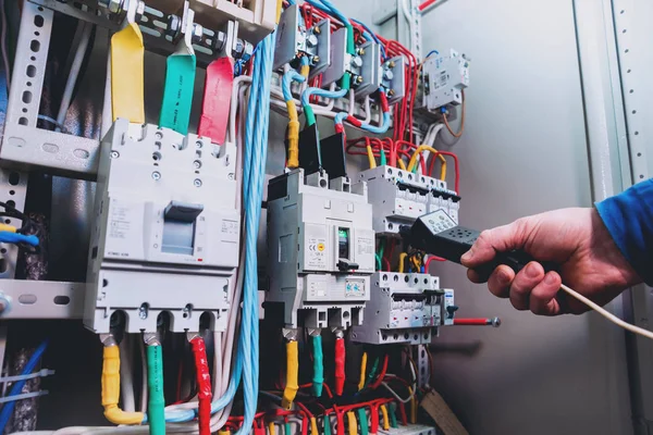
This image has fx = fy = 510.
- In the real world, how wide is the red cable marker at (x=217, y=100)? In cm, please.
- 3.3 cm.
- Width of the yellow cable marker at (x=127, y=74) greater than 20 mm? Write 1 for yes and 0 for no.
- 1
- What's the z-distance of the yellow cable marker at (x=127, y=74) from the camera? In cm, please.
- 58.3 cm.
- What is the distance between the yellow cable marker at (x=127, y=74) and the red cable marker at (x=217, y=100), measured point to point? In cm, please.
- 10.7 cm.
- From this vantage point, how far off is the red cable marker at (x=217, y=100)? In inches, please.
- 25.2 in.
